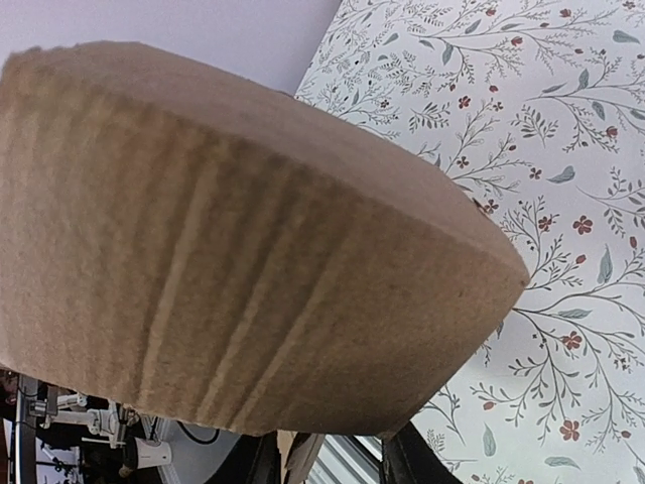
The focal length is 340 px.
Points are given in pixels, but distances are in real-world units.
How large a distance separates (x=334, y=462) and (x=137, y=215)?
0.410m

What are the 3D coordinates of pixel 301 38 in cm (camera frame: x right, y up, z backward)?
(-4.9, 44.3, -66.9)

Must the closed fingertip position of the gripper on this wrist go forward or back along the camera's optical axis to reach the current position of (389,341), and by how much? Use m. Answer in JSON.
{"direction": "back", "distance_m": 0.032}

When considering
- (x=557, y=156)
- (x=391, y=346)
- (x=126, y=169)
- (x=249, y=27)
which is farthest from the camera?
(x=249, y=27)

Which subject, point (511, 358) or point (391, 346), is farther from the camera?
point (511, 358)

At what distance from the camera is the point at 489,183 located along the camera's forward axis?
31.2cm

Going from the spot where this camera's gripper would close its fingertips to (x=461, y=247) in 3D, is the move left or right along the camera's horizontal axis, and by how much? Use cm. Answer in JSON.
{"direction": "right", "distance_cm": 2.2}

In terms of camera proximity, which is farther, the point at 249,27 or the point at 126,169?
the point at 249,27

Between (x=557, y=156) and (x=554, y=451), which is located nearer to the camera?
(x=554, y=451)

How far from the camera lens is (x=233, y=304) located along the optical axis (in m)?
0.051

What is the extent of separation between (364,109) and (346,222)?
0.476 meters

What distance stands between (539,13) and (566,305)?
0.334m

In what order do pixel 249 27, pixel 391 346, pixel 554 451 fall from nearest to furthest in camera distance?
pixel 391 346, pixel 554 451, pixel 249 27

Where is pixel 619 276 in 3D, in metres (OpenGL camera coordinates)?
(0.233, -0.029, -0.200)

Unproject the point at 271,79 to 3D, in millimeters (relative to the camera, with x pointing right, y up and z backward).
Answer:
(-110, 338, -664)

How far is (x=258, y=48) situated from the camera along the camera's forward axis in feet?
2.050

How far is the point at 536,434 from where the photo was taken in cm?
21.4

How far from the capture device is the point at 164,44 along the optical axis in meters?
0.517

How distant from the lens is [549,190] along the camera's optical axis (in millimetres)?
263

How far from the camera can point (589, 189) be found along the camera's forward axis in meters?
0.234

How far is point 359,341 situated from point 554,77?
367 millimetres

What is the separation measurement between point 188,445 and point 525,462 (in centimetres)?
67.1

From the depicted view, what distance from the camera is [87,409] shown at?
1.001 metres

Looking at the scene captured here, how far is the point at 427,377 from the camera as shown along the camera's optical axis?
0.227 feet

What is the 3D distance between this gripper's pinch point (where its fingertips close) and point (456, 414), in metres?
0.242

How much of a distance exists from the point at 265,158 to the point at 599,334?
0.287 m

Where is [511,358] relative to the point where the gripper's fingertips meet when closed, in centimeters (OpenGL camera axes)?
(15.9, -4.9, -15.9)
